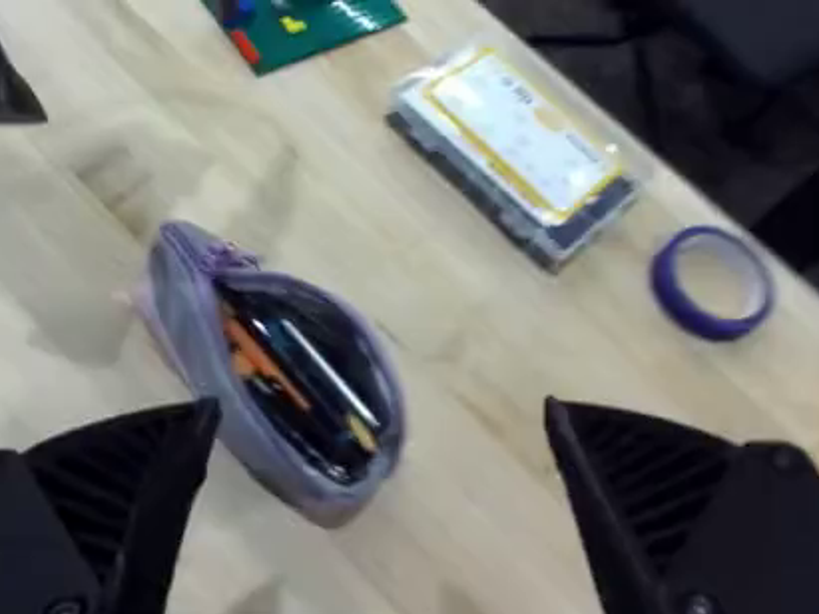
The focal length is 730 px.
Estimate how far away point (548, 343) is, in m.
0.562
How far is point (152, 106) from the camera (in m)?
0.584
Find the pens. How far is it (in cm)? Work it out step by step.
Location: (293, 375)
Edge pixels: (217, 282), (359, 465)
Size in pixels = sqrt((359 - 217)**2 + (465 - 282)**2) = 232 px
Physical size ~ 14.6 cm
Distance from the camera = focal length * physical size / size in pixels = 730 * 14.6 / 232 = 45.9 cm
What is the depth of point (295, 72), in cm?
62.5
